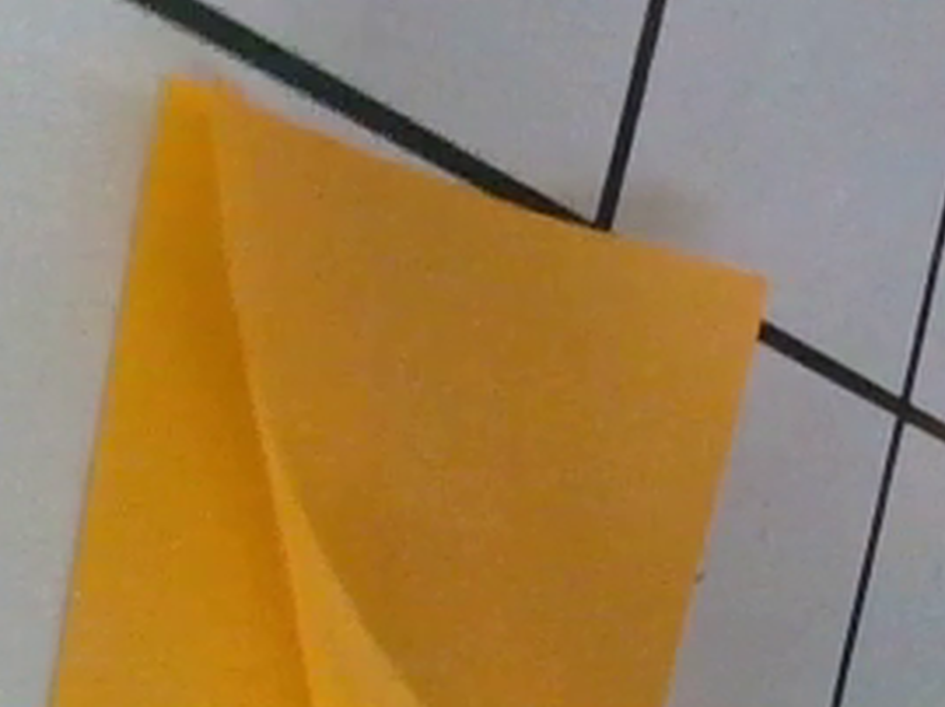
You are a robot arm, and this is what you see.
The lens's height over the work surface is 13.3 centimeters.
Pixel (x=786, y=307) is 0.0 centimeters above the work surface.
